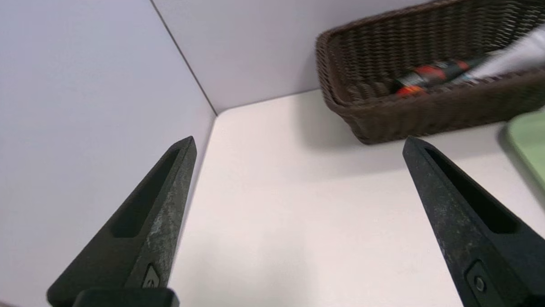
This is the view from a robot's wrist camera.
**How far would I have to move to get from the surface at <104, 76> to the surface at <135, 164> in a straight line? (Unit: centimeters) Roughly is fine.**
11 cm

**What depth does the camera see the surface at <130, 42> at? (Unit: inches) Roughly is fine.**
15 in

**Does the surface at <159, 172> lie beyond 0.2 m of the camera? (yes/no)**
No

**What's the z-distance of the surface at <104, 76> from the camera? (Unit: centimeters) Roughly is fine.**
33 cm

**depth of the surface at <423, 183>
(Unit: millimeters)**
107 mm

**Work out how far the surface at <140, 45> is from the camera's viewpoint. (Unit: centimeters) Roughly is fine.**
40 cm

